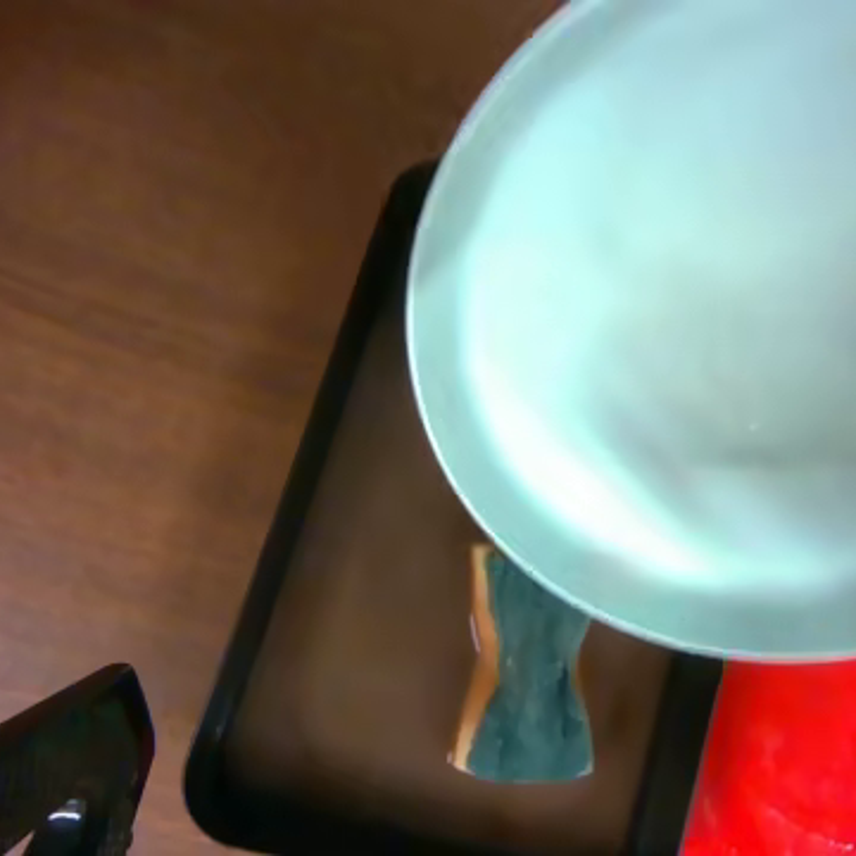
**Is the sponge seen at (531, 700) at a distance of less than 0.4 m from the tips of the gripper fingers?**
yes

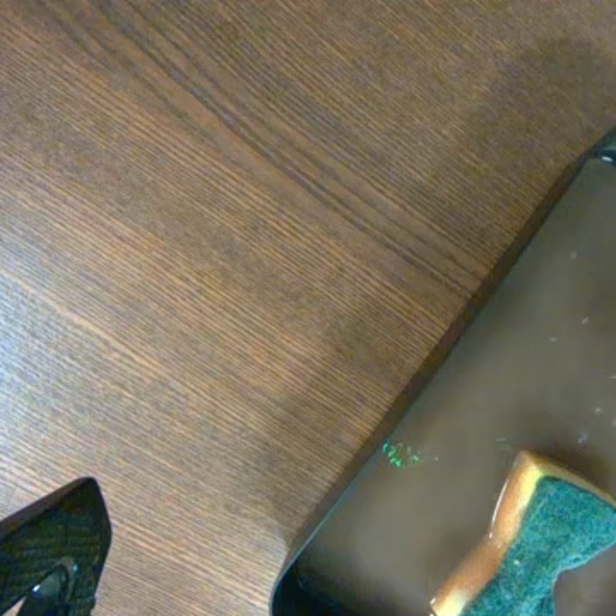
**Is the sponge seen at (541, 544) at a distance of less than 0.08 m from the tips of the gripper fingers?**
no

